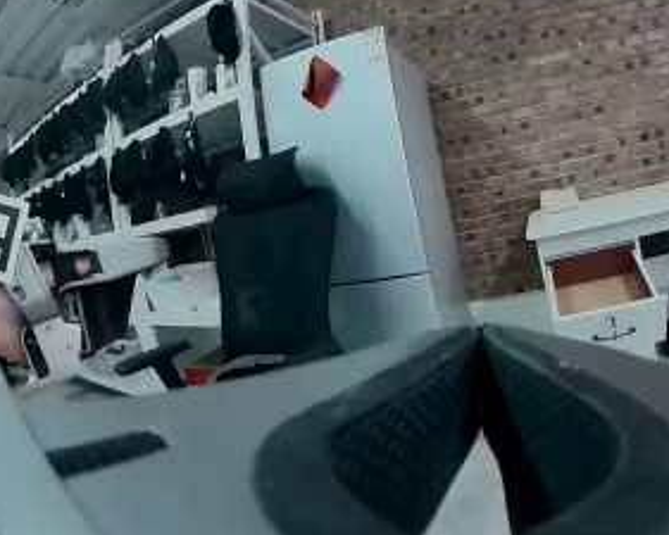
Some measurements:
farthest of the spot at (153, 65) and the spot at (324, 117):
The spot at (153, 65)
range to the spot at (610, 334):
0.748 metres
depth at the spot at (384, 229):
1.166 metres
the spot at (567, 15) camera depth:
1.089 metres
distance camera to the spot at (227, 184):
1.236 metres
the spot at (291, 96) camera depth:
1.219 metres
the spot at (153, 65) to the spot at (324, 117) straight line:
0.905 metres
